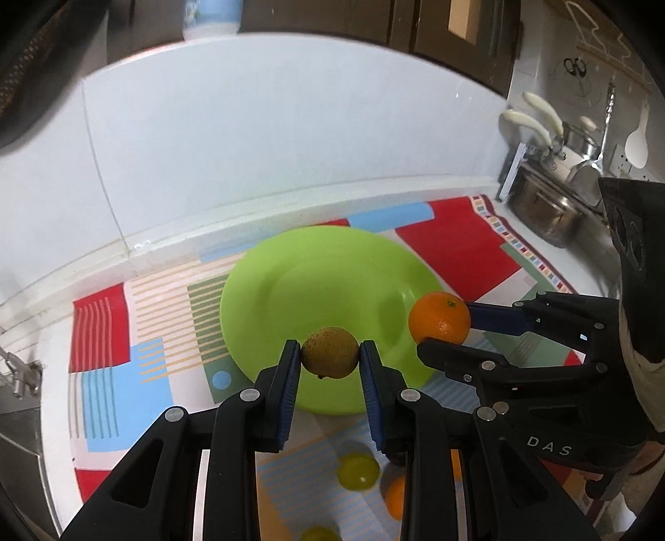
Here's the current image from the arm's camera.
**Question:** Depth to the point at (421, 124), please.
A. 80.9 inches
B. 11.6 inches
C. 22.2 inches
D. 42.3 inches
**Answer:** B

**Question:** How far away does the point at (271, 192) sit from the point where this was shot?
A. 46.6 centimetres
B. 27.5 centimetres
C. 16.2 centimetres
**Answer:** B

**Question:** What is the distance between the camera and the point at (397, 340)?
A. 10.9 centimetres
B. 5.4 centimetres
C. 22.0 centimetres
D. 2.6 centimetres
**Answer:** C

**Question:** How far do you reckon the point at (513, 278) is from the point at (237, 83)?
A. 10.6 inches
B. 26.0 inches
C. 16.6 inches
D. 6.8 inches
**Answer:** C

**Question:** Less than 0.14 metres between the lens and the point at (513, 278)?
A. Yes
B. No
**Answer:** B

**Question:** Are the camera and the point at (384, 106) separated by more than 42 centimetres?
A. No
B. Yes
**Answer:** A

